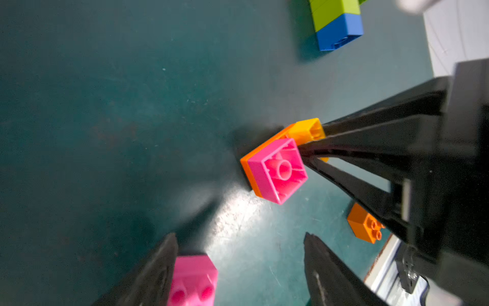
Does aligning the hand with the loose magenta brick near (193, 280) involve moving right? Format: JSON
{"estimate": false}

